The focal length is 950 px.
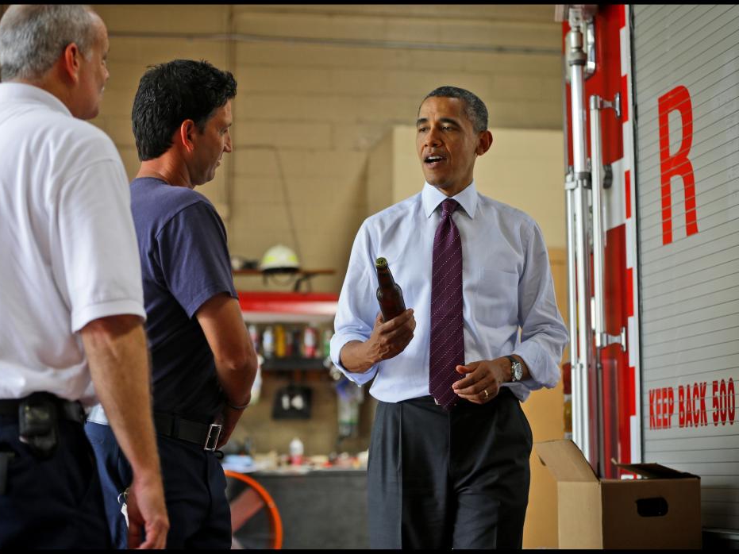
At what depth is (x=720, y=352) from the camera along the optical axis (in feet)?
8.26

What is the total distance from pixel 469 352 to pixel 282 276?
6238 millimetres

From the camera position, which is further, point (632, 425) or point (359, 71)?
point (359, 71)

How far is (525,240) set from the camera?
2.43m

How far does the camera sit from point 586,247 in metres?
3.06

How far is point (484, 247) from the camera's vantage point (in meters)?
2.38

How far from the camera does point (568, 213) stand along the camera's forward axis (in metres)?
3.17

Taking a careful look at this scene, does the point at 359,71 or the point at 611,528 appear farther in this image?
the point at 359,71

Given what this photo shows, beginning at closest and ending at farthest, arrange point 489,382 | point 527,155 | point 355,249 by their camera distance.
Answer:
point 489,382 → point 355,249 → point 527,155

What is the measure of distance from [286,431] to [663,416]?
19.1ft

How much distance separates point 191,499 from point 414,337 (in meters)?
0.74

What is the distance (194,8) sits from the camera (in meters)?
8.58

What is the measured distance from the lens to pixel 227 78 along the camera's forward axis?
208 cm

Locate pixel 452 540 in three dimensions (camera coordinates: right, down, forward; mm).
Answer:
(190, 607, 2193)

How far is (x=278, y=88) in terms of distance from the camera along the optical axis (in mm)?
8493

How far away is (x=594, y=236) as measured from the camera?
3064 mm

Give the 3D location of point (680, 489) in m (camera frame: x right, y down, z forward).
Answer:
(0.81, 0.55, 2.47)

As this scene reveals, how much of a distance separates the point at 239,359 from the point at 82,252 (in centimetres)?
48

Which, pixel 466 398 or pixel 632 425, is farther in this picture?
pixel 632 425

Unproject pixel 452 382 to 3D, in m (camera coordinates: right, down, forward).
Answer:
(0.19, 0.25, 2.20)

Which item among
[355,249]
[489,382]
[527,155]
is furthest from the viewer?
[527,155]

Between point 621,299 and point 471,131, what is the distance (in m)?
0.89

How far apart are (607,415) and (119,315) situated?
2002 mm
